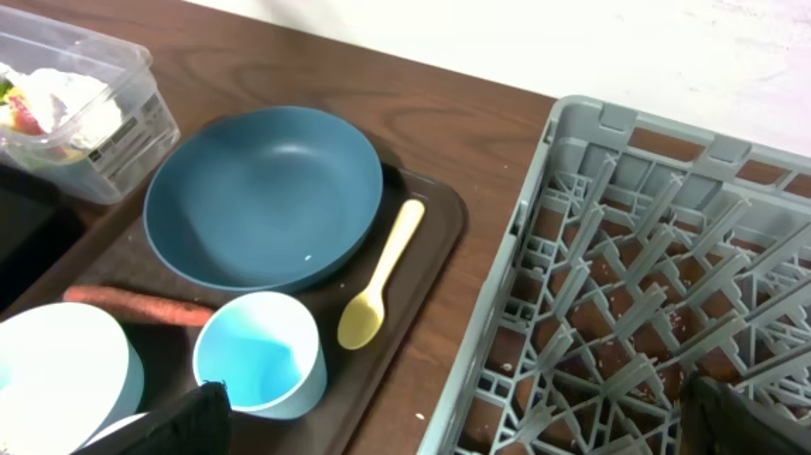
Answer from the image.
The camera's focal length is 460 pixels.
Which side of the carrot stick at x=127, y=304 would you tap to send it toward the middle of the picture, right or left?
left
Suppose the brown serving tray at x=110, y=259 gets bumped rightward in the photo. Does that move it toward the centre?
yes
